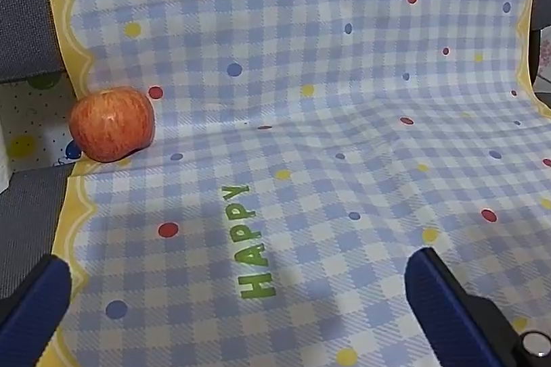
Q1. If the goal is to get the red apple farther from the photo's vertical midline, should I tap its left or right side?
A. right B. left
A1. A. right

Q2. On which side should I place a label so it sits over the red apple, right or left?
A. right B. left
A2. B. left

